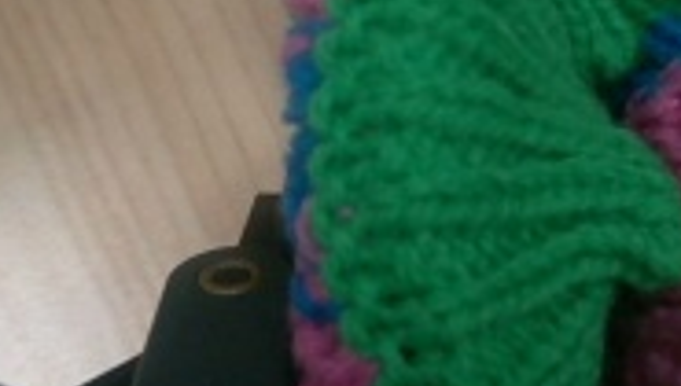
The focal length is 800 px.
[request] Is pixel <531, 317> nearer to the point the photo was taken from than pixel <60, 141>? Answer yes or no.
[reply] yes
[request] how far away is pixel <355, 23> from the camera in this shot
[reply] Roughly 5.9 cm.
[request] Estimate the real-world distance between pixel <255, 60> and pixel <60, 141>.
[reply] Just about 4.6 cm.
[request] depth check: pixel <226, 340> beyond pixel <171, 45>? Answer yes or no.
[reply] no
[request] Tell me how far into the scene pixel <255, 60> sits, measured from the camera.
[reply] 18.2 cm.
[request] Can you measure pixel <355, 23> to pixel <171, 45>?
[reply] 12.9 cm
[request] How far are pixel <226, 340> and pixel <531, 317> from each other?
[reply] Looks like 2.7 cm.
